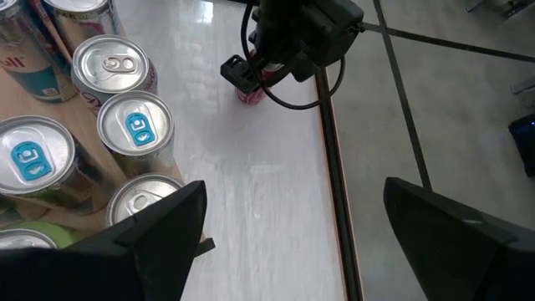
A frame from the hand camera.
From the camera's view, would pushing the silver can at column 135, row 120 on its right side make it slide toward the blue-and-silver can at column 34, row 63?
yes
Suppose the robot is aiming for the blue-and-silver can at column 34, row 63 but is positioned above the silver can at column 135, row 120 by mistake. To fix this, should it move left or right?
left
